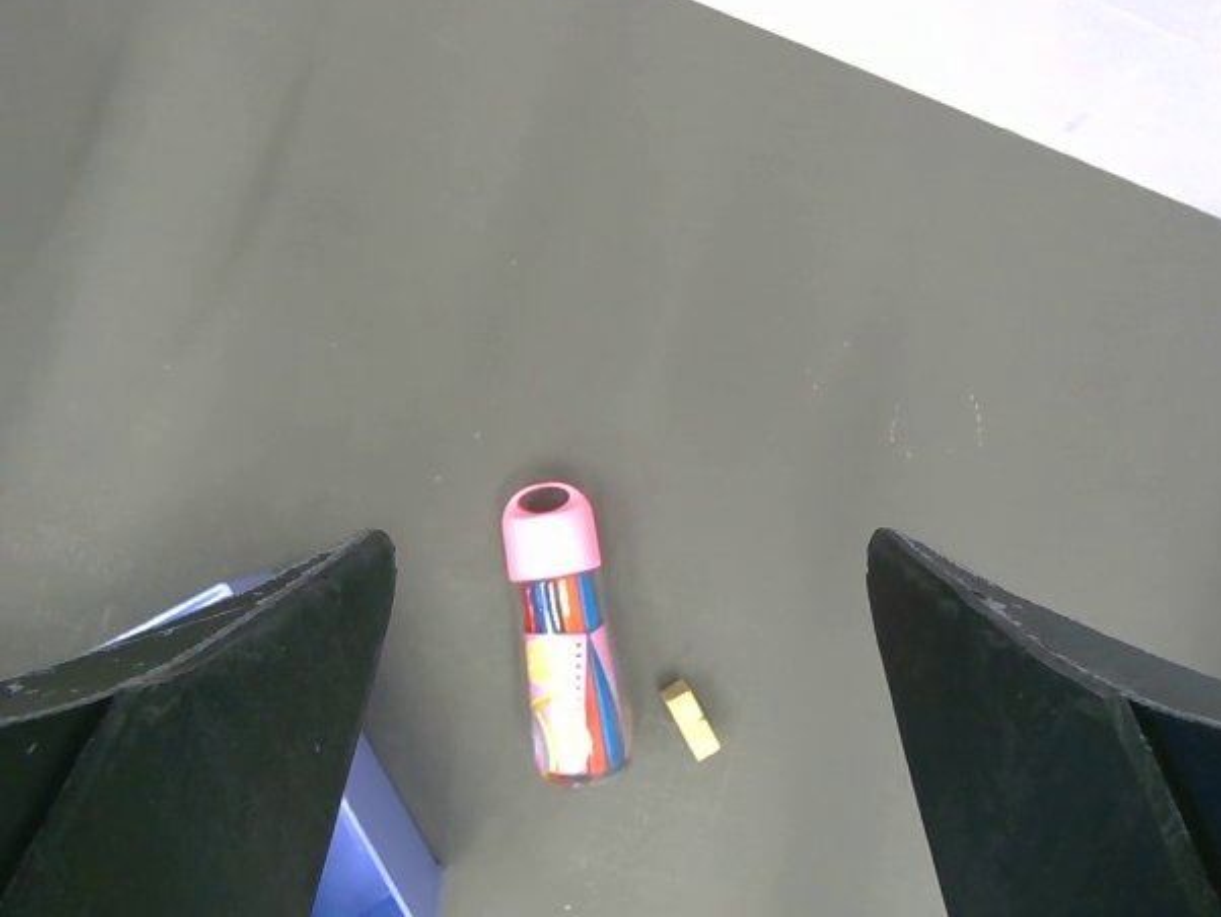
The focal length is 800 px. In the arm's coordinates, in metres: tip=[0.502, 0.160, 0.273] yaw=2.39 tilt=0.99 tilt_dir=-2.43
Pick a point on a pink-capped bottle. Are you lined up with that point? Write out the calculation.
Pink-capped bottle: pixel (552, 542)
Where the gripper would land if lowered straight down: (559, 534)
Offset right in the picture ≈ -0.004 m
Offset up in the picture ≈ -0.003 m
Picture right, in the arm's axes = (cos(yaw), sin(yaw)) = (cos(2.39), sin(2.39)) = (-0.731, 0.683)
Picture up, in the arm's axes = (-sin(yaw), cos(yaw)) = (-0.683, -0.731)
Move = offset right × picture right + offset up × picture up = -0.004 × (-0.731, 0.683) + (-0.003) × (-0.683, -0.731) = (0.005, -0.001) m
New position = tip + move = (0.502, 0.160) + (0.005, -0.001) = (0.507, 0.159) m
Distance to move = √(0.005² + (-0.001)²) = 0.005 m
Lined up (within 0.02 m)? 0.005 < 0.02, so yes
